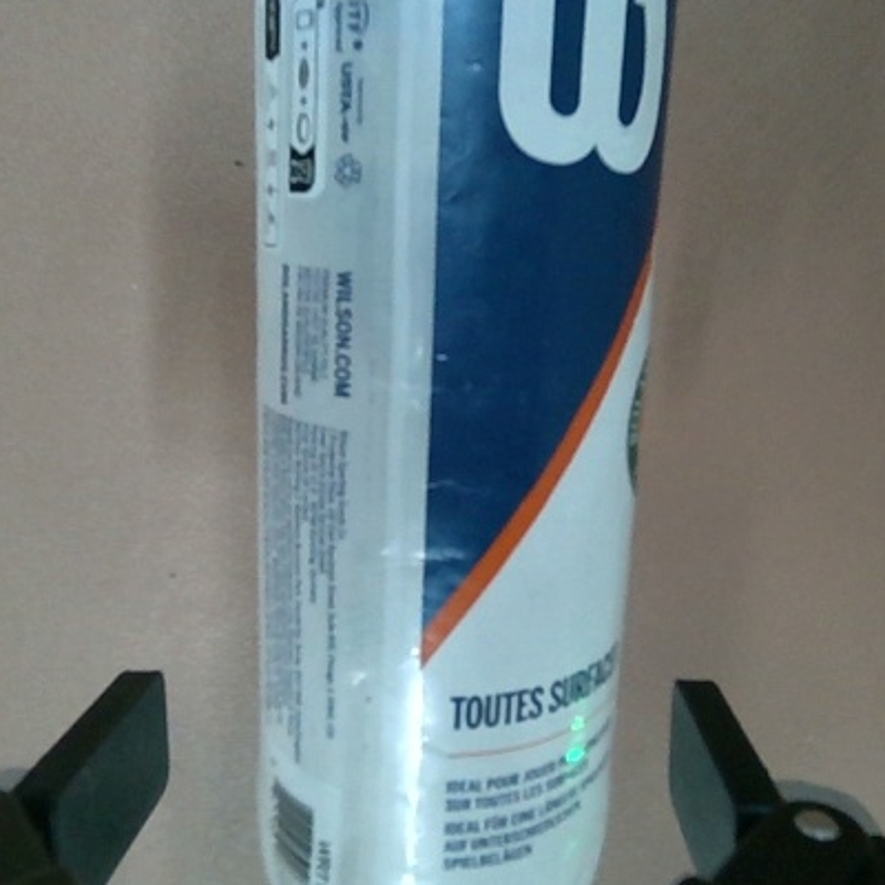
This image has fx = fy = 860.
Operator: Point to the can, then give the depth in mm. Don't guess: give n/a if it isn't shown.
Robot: column 467, row 308, 128 millimeters
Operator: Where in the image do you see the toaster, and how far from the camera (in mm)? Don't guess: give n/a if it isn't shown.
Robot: n/a
